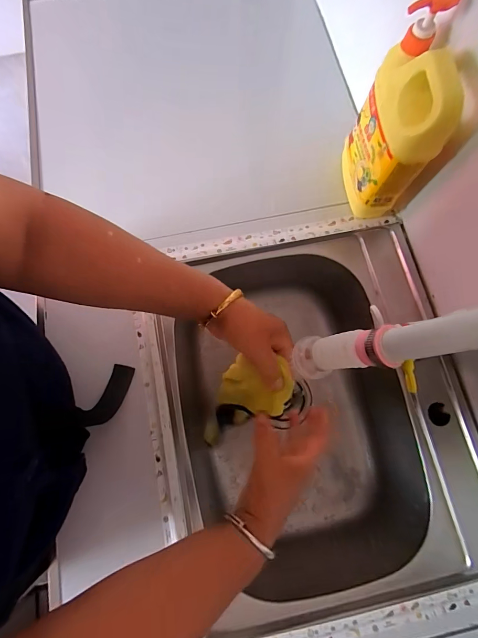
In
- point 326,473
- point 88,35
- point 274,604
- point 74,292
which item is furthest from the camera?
point 88,35

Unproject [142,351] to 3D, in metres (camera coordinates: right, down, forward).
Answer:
(-0.146, 0.048, 0.488)

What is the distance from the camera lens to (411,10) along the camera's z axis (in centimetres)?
31.7

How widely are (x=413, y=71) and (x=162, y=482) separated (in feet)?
1.951

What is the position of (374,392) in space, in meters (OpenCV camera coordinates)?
(0.248, 0.132, 0.602)

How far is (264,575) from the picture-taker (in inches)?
19.49

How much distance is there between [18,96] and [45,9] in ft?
2.647

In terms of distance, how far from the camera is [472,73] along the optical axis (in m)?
0.334

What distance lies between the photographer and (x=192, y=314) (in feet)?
1.076

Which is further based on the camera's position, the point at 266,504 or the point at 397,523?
the point at 397,523

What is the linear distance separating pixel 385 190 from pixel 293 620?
57.1 cm

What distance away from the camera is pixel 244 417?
1.545 feet

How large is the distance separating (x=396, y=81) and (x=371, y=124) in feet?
0.181

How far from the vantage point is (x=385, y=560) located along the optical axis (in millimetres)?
459

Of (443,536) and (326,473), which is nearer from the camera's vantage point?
(443,536)

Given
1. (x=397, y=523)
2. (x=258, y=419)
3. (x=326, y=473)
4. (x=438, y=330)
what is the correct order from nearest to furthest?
(x=438, y=330), (x=258, y=419), (x=397, y=523), (x=326, y=473)

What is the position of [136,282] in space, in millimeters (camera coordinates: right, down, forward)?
(-96, -34, 298)

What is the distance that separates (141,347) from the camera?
0.489m

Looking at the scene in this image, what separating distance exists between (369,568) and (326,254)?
0.444 meters

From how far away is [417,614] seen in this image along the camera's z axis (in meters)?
0.432

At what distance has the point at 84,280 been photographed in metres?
0.281

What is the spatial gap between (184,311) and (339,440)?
454mm

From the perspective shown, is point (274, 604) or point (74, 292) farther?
point (274, 604)
